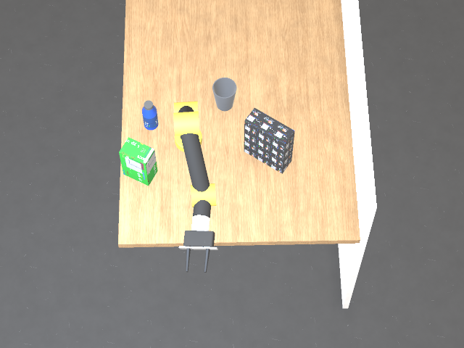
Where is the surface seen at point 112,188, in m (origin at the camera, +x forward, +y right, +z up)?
(4.134, -0.467, -0.055)

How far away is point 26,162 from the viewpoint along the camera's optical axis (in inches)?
164.79

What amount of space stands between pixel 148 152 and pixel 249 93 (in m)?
0.47

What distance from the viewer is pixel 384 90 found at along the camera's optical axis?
433.3 cm

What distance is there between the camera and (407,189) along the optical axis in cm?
413.0

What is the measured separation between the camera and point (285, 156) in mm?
3383

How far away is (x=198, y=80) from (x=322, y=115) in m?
0.44

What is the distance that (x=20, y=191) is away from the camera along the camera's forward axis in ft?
13.54

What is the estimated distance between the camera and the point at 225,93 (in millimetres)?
3584

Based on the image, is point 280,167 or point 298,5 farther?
point 298,5

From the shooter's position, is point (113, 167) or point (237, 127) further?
point (113, 167)

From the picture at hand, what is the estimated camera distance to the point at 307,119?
3.57 meters

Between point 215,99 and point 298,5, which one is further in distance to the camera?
point 298,5

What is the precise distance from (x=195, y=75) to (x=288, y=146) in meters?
0.49

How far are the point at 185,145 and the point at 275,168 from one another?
406 millimetres

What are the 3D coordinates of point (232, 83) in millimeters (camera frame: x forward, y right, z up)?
(3524, 1, 300)

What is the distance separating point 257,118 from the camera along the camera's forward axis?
10.928 ft
